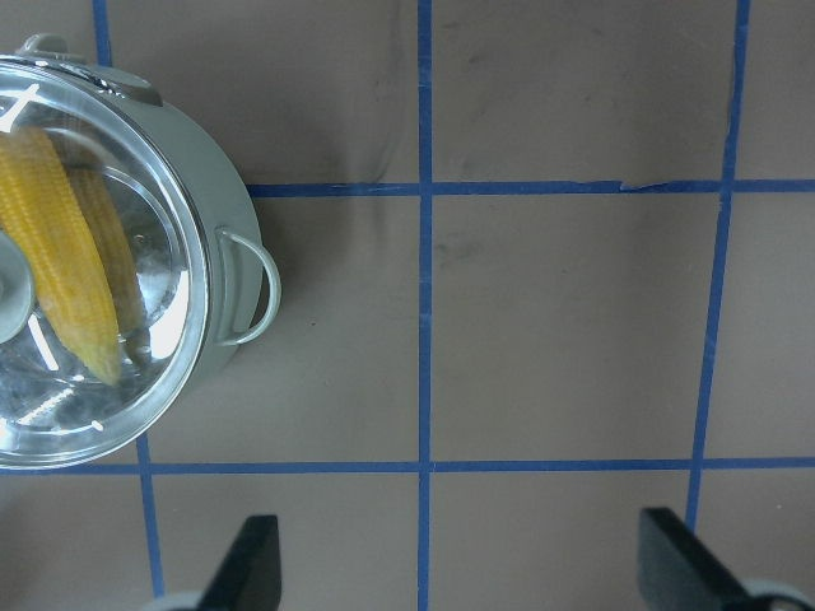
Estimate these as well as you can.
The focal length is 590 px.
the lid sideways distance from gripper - 22.7cm left
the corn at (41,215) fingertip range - 34.8cm
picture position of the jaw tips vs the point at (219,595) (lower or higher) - Higher
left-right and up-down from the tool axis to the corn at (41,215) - 24.8cm left and 9.5cm up
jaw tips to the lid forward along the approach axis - 25.5cm
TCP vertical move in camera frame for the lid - Up
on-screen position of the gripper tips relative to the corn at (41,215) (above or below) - Below
